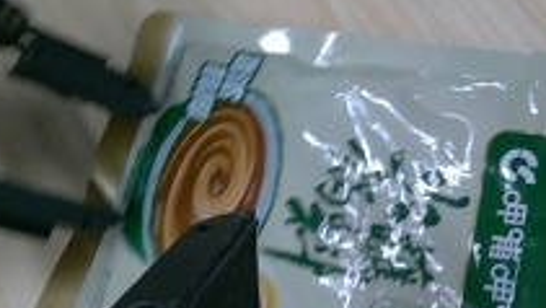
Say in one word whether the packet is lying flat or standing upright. Flat
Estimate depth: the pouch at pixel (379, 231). 0.176m
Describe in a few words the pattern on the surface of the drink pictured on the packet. A brown swirl
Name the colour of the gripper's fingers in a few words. Black
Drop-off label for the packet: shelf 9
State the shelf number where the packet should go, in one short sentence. The packet should go on shelf 9.
